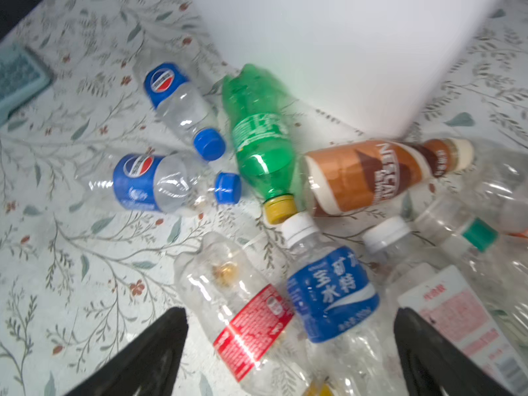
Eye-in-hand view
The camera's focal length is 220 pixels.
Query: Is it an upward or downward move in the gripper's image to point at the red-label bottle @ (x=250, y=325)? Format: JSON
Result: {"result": "down"}
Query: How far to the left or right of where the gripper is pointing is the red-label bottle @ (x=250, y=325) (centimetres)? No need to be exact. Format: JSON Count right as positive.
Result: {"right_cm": -3}
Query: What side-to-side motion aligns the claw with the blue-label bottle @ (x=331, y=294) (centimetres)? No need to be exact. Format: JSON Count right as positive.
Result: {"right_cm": 3}
